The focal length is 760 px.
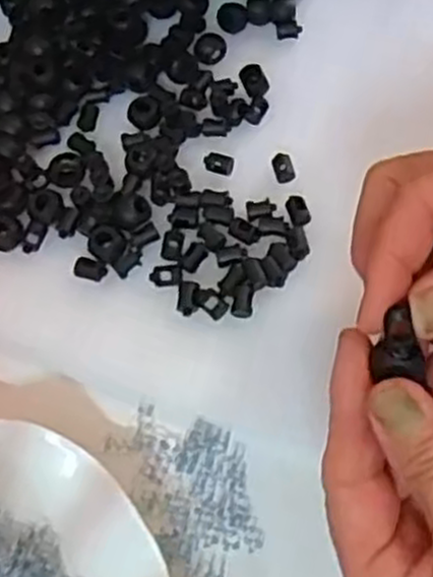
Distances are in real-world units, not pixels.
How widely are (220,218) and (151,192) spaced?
3.8cm

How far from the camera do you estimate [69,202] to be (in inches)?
14.90

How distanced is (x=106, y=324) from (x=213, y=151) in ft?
0.320

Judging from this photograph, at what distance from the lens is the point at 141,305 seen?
36.3 centimetres

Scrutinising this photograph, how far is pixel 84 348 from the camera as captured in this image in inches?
14.43

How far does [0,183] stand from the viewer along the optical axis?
0.385 metres

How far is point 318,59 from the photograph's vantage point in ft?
1.312

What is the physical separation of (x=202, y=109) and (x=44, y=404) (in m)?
0.159

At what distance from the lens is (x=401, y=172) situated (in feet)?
0.899

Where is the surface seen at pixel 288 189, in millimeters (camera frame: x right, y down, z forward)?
(35, -49, 369)

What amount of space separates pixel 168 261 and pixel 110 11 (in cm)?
14.9

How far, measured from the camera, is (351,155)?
37.3 cm

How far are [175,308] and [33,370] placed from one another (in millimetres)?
70

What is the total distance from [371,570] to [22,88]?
0.278 m

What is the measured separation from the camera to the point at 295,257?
0.353 m

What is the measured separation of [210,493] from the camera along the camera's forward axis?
33.7 cm

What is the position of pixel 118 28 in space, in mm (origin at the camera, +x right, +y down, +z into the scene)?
(-54, -141, 404)

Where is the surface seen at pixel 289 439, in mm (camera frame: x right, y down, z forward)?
(31, 60, 336)
